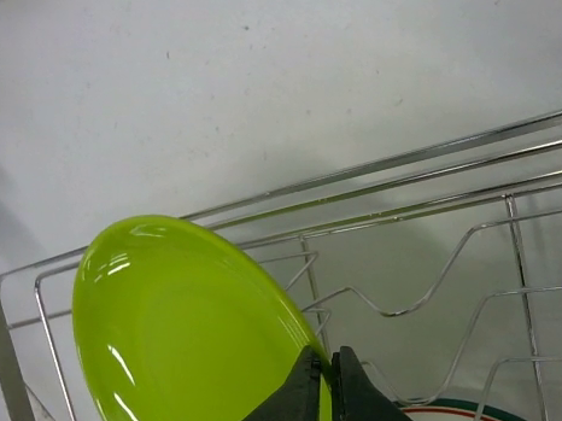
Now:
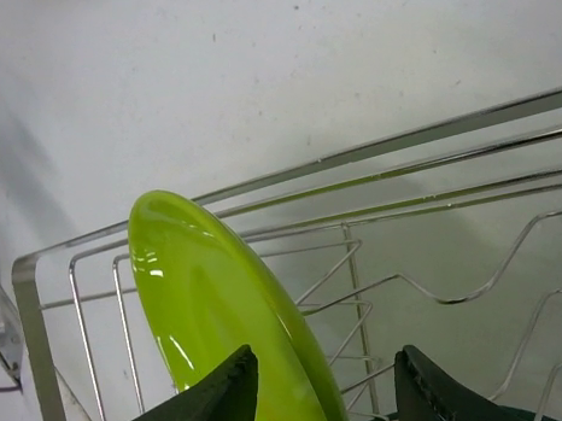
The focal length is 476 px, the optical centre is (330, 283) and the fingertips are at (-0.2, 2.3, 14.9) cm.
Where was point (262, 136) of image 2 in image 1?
[219, 152]
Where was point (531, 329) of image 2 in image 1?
[470, 330]
